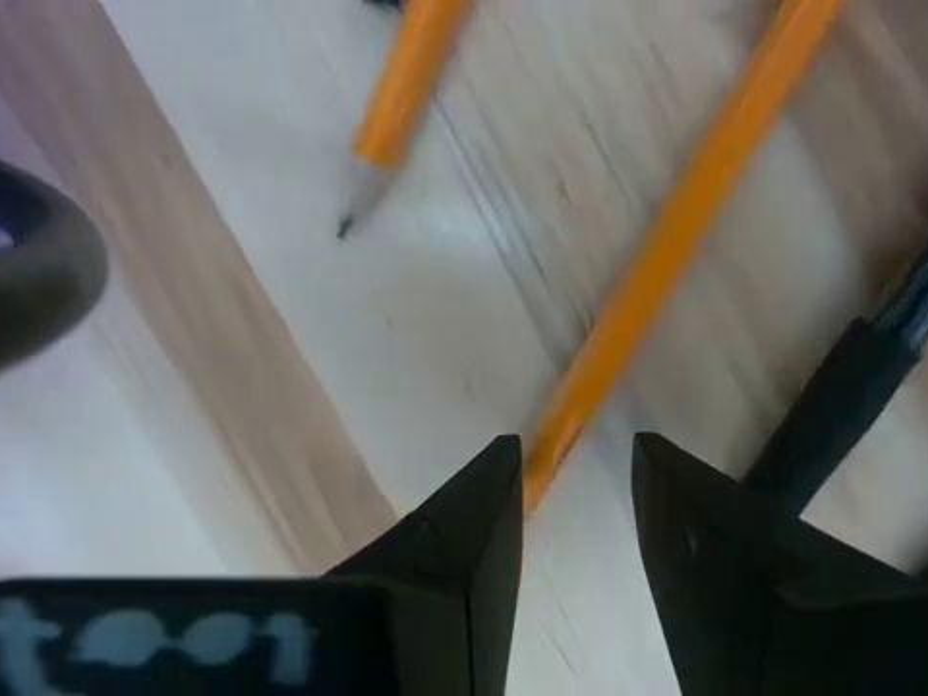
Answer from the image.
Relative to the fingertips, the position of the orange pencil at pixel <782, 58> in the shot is higher.
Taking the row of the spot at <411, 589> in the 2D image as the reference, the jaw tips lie above it.
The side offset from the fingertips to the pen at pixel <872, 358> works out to 2 in right.
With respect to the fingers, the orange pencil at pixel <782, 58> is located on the right.
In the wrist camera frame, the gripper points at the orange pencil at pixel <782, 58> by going up.
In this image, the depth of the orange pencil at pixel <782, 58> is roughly 4 in.
